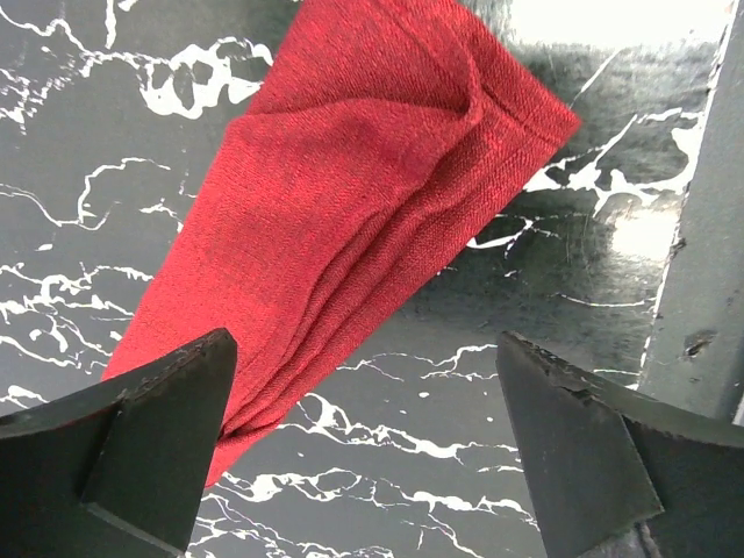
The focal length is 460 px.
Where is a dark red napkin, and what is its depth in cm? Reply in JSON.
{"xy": [348, 198], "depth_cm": 15.5}
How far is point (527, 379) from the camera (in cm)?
11.9
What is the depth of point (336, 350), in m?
0.19
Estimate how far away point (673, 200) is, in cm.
14.2
